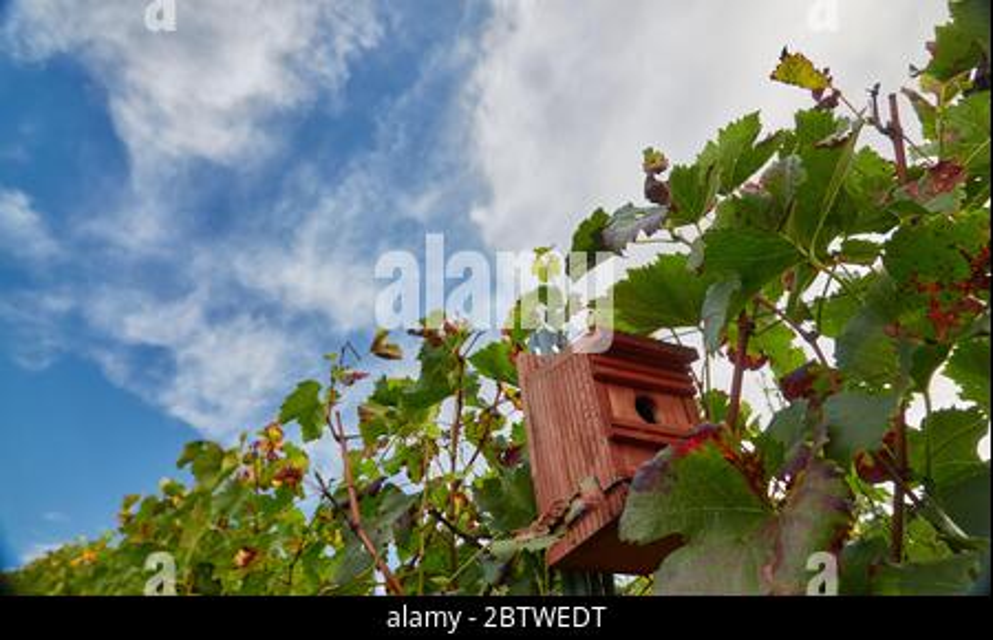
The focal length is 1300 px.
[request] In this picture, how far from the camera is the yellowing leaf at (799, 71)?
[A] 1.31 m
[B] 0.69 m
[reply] [A]
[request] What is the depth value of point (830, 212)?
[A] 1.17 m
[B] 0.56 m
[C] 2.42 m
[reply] [A]
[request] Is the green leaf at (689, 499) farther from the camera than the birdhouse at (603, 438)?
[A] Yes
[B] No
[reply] [B]
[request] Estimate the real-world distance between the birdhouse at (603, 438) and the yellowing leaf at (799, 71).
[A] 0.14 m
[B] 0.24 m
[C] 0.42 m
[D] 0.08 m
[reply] [C]
